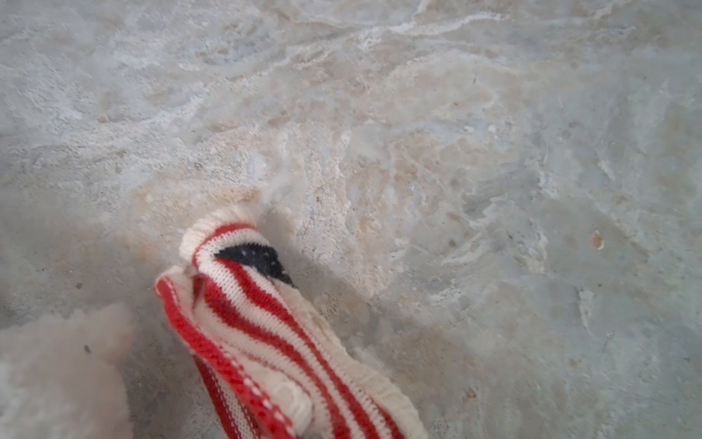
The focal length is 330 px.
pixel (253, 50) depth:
27.4 cm
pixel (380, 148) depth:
24.9 cm
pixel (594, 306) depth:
22.2 cm
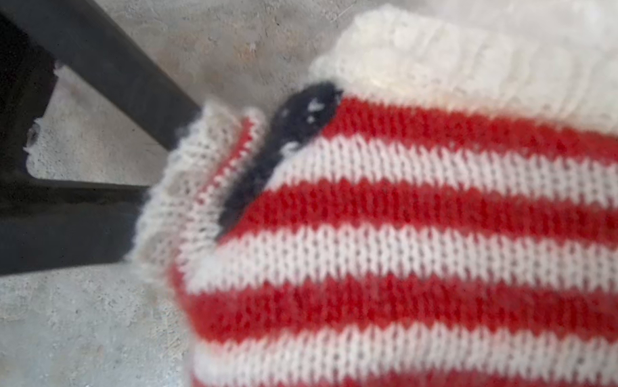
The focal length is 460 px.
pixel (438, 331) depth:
6.9 cm
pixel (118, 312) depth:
19.2 cm
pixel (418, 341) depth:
7.0 cm
